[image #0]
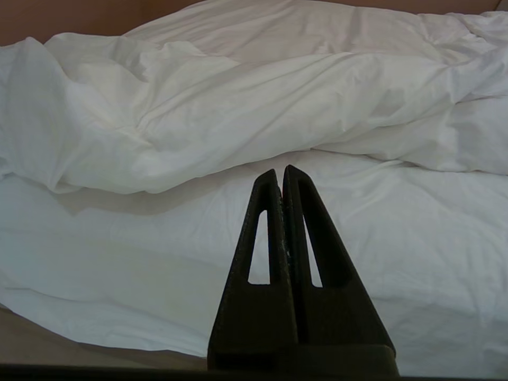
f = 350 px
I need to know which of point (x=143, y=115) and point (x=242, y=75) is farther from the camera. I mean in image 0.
point (x=242, y=75)
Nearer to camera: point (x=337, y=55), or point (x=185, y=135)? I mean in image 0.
point (x=185, y=135)
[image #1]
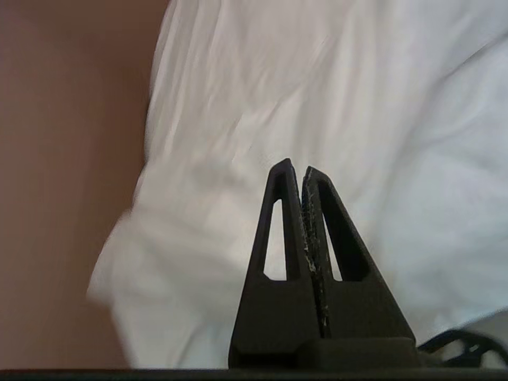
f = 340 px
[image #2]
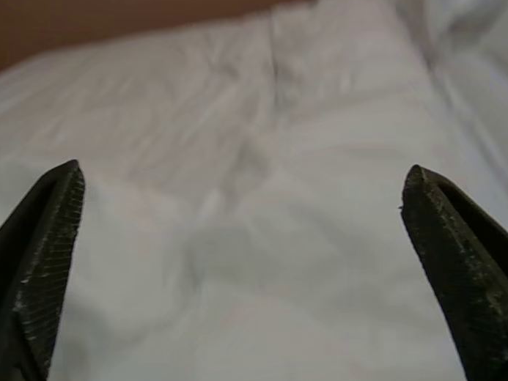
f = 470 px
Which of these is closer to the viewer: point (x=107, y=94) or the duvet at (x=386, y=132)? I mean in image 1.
duvet at (x=386, y=132)
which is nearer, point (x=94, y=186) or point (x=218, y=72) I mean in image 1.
point (x=218, y=72)
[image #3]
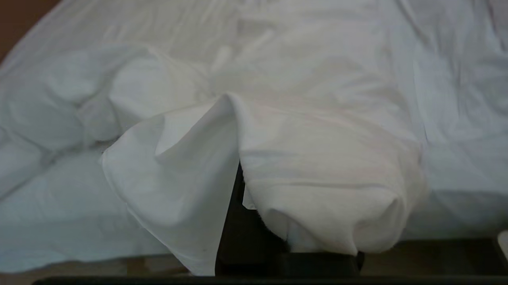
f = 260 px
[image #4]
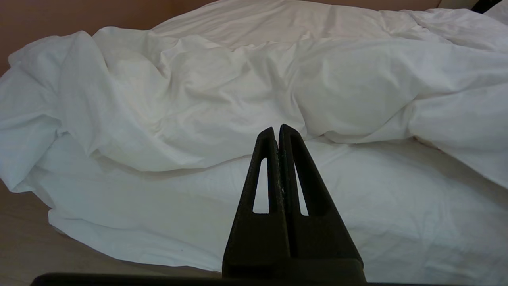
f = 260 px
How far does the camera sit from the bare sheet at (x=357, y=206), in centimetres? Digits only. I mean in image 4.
46.0
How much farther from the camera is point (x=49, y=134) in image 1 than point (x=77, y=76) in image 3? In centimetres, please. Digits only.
121.9
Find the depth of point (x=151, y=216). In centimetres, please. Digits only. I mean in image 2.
58.4
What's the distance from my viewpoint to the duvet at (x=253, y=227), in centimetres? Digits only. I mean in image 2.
53.5
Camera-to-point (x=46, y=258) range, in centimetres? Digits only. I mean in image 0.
57.8
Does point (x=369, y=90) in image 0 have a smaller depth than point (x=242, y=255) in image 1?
No.
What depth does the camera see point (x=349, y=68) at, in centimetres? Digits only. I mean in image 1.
48.3
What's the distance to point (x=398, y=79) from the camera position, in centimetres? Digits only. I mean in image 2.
95.9
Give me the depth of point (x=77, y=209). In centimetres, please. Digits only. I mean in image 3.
59.6
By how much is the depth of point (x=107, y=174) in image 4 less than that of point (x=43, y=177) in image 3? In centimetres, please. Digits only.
12.6
